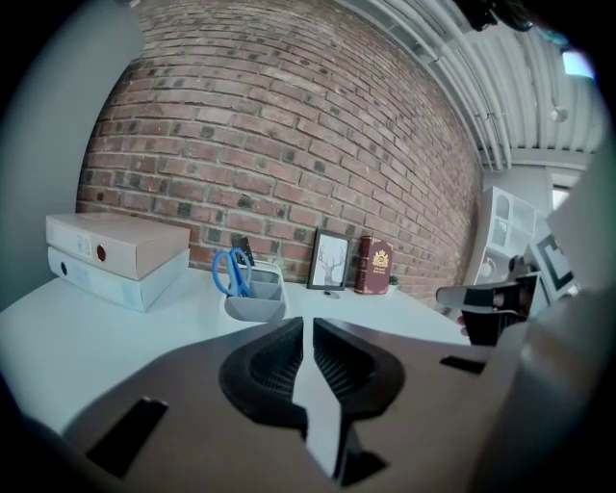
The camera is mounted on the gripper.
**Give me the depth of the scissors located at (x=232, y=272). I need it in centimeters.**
19.4 centimeters

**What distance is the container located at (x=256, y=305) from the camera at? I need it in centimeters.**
19.9 centimeters

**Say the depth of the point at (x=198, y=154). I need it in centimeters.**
32.1 centimeters

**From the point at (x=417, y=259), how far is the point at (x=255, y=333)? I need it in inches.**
39.2 inches

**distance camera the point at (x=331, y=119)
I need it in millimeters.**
423 millimeters

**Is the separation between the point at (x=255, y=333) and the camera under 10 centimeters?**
yes

